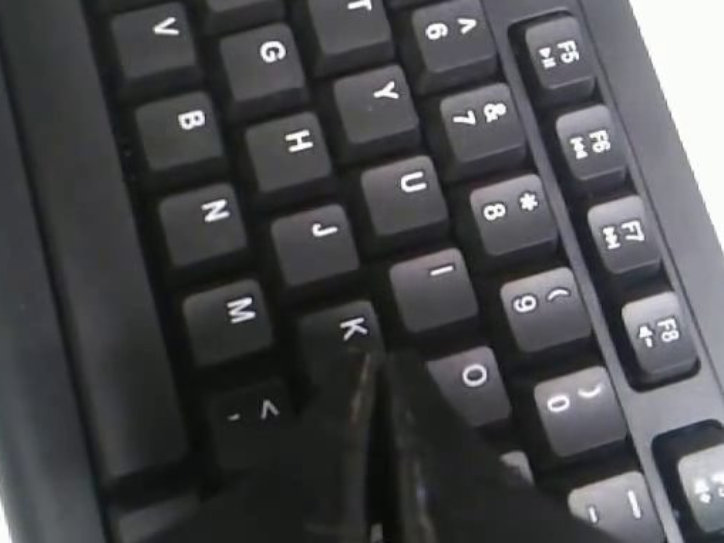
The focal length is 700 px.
estimated depth of the keyboard near [288, 142]	5.4 inches.
3D dist the keyboard near [288, 142] to the spot at pixel [323, 350]	1.6 inches.
depth reading for the spot at pixel [652, 310]	5.3 inches.
3D dist the spot at pixel [652, 310] to the spot at pixel [174, 121]	3.9 inches.
